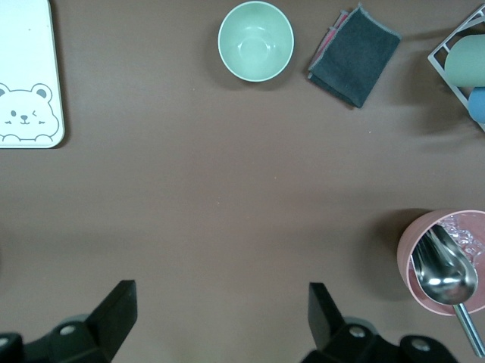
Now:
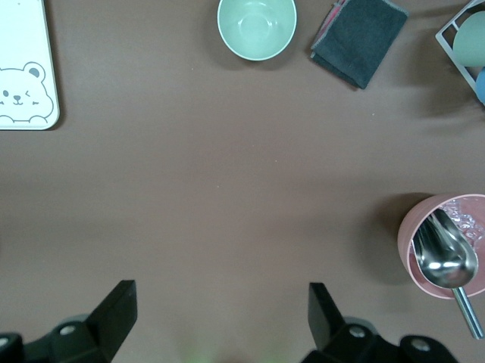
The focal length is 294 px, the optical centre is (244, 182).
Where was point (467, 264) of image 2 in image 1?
[466, 280]
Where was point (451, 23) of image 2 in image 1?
[442, 46]
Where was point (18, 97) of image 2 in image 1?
[25, 117]
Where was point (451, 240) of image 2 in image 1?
[450, 255]
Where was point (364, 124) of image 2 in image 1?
[361, 141]
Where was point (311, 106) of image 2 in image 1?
[309, 124]
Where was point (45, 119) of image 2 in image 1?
[51, 137]
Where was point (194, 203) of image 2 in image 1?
[195, 219]
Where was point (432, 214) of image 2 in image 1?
[430, 229]
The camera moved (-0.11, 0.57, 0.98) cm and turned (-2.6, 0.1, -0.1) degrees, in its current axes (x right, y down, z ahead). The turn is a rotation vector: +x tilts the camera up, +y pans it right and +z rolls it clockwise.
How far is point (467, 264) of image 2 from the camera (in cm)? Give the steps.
Same point in image 1: (466, 280)
Lens distortion: small
Corrected for the turn = (466, 280) rotated by (2.6, -0.1, 0.1) degrees = (462, 266)
Shift in x = 462 - 467 = -5 px, too small to triangulate
Depth ~ 51.4 cm
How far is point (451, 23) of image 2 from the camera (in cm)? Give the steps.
Same point in image 1: (442, 46)
Lens distortion: small
Corrected for the turn = (442, 46) rotated by (2.6, -0.1, 0.1) degrees = (446, 30)
Shift in y = 30 - 23 = 7 px, too small to triangulate
Depth ~ 49.8 cm
